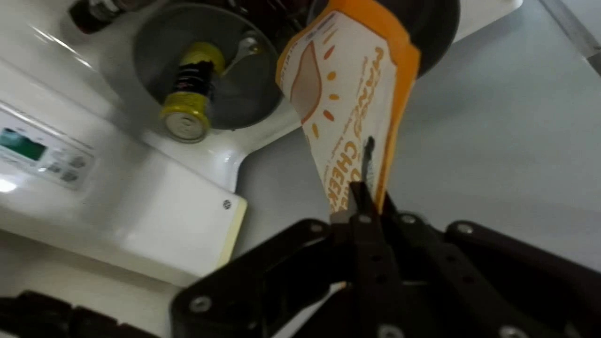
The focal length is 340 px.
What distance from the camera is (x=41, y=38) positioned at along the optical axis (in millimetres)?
490

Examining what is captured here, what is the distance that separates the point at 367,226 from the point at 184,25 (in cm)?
42.9

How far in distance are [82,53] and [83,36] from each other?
2.7 cm

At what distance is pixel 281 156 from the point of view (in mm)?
658

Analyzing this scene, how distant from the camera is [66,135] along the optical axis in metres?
0.442

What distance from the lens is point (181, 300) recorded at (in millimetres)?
86

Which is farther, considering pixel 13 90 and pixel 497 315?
pixel 13 90

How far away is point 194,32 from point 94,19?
0.137 m

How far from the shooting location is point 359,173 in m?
0.166

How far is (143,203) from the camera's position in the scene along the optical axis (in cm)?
50.5

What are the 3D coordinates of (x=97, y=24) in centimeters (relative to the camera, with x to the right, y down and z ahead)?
(-28.1, -20.0, 47.1)

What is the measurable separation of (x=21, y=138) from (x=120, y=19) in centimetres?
20.7

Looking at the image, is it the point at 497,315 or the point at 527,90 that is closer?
the point at 497,315

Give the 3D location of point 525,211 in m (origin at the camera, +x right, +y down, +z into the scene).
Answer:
(0.249, 0.046, 0.387)

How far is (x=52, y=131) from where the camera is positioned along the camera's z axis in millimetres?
432

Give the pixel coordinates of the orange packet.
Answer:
(347, 89)

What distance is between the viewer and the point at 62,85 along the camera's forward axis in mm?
499

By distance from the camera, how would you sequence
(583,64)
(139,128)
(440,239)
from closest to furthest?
(440,239), (583,64), (139,128)
